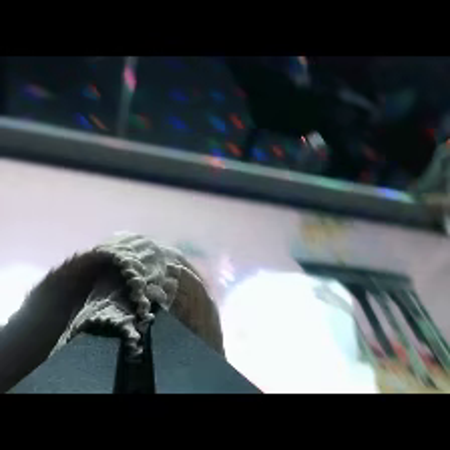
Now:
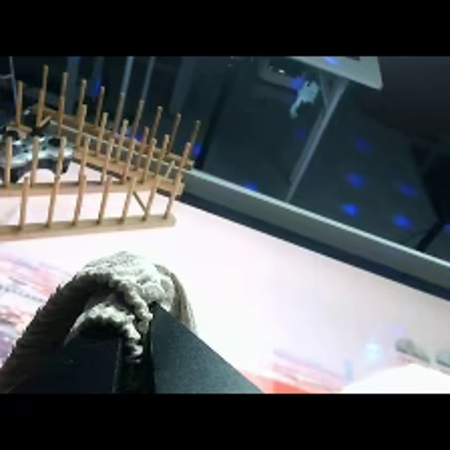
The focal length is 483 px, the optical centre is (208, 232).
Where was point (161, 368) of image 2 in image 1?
on the gripper
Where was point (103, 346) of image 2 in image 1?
on the gripper
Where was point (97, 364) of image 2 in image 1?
on the gripper
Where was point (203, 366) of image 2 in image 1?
on the gripper
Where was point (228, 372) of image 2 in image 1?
on the gripper
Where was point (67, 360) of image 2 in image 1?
on the gripper
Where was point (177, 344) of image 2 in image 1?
on the gripper
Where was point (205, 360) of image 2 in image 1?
on the gripper
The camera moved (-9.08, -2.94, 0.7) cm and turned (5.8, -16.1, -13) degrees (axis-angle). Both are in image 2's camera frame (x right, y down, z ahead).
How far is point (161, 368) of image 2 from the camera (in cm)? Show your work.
In image 1: it moves with the camera, so can't triangulate
Depth by eye ≈ 11.5 cm
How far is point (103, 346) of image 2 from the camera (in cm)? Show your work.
In image 1: it moves with the camera, so can't triangulate
Depth by eye ≈ 12.2 cm
